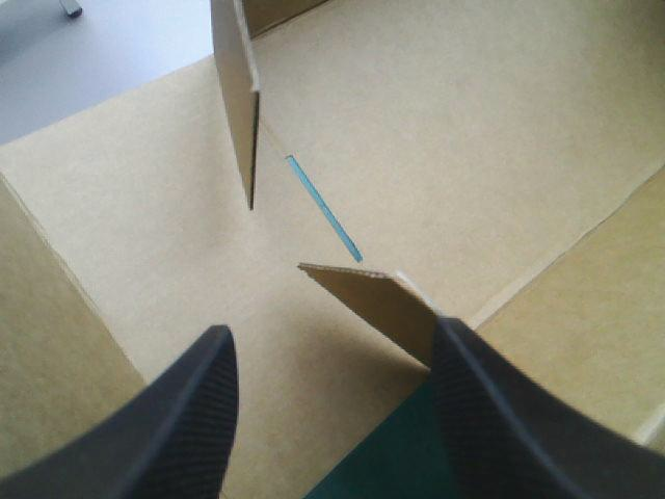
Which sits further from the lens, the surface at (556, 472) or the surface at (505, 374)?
The surface at (505, 374), I'd say.
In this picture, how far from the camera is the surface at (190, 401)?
It's roughly 9 cm from the lens.
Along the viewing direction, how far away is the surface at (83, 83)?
54 cm.
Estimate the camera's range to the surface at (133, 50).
The depth is 55 cm.
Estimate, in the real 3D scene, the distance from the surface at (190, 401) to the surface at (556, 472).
Just about 6 cm.
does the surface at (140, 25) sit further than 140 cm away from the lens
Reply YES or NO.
NO
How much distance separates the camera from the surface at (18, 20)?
Somewhere near 58 cm.
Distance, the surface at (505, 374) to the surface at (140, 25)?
They're about 58 cm apart.
